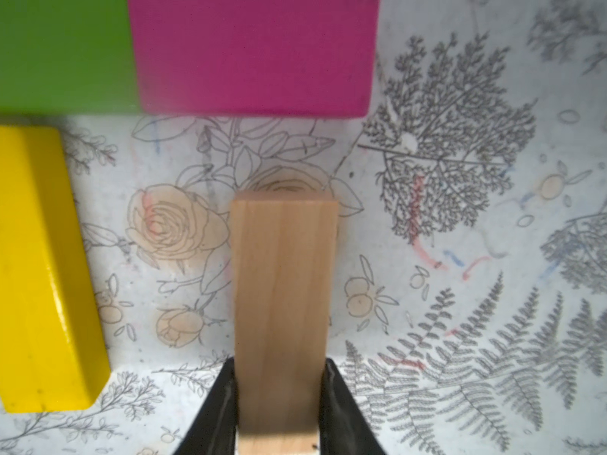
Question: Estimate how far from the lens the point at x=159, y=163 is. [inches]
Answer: 3.1

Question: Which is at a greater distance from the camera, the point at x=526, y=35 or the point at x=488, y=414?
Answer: point at x=488, y=414

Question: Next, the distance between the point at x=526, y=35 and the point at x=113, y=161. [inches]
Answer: 5.3

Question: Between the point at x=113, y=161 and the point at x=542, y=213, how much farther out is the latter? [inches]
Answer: 1.2

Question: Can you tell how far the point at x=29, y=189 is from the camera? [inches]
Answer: 2.6

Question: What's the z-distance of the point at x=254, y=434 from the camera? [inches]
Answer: 3.4

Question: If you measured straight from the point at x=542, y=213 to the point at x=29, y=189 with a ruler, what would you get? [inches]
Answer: 6.8

